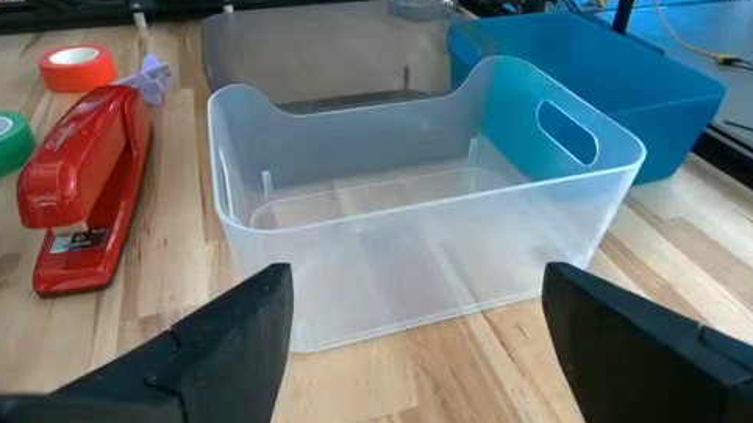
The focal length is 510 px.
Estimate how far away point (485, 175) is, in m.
0.360
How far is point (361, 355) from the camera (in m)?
0.239
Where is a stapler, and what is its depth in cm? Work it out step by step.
Pixel: (82, 174)
Opposite edges: (21, 175), (135, 203)
Span in the image = sqrt((135 - 21)^2 + (203 - 175)^2) = 117 px
Real span ≈ 6.8 cm
Distance = focal length * real span / span in the image = 510 * 6.8 / 117 = 29.6 cm
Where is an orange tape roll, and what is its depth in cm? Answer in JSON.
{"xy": [78, 67], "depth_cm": 46.3}
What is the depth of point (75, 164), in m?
0.267
